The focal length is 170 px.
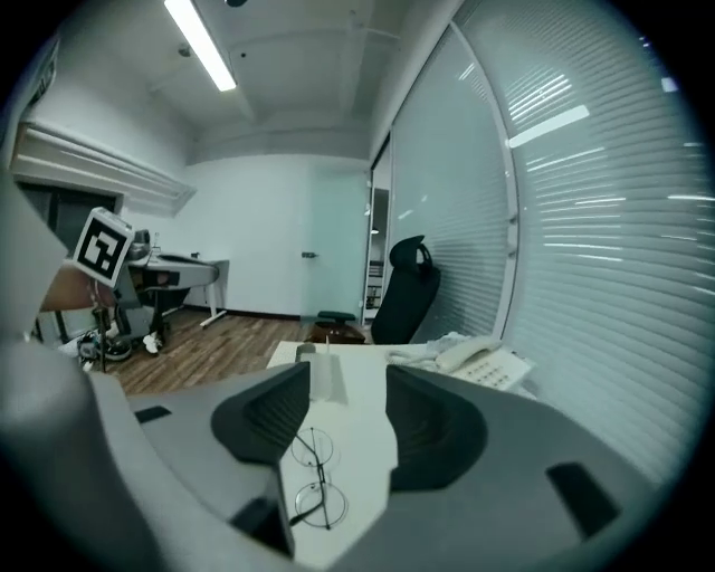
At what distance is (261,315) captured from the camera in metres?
2.437

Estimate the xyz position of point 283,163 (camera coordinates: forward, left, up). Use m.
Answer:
(2.135, 1.033, 1.825)

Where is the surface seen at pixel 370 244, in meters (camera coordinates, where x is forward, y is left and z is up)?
(2.436, -0.281, 0.586)

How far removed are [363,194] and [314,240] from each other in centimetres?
101.5

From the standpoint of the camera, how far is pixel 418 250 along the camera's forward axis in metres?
0.874

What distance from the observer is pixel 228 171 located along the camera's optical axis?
79.31 inches

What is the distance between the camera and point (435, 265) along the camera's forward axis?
0.802m

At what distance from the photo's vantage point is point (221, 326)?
1.967 meters

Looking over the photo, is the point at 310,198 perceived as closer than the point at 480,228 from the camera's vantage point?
No

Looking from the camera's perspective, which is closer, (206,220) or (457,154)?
(457,154)

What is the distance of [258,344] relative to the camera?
5.687 ft

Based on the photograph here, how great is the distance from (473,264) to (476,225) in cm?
15.0

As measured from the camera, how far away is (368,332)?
248.1cm

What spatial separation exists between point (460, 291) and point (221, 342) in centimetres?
228.4

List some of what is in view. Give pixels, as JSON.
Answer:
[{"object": "glasses", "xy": [322, 503]}]

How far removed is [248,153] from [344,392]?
328.5cm

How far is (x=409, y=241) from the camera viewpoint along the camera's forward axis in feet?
2.504

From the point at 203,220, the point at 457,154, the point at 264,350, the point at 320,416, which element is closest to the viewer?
the point at 320,416
